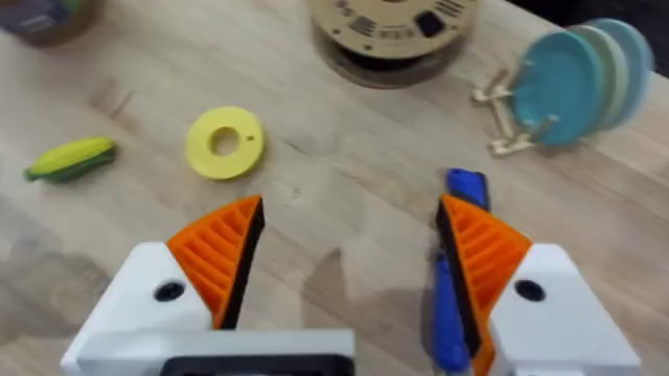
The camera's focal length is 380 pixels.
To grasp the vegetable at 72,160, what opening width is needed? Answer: 4.1 centimeters.
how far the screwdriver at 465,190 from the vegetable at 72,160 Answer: 42.9 centimeters.
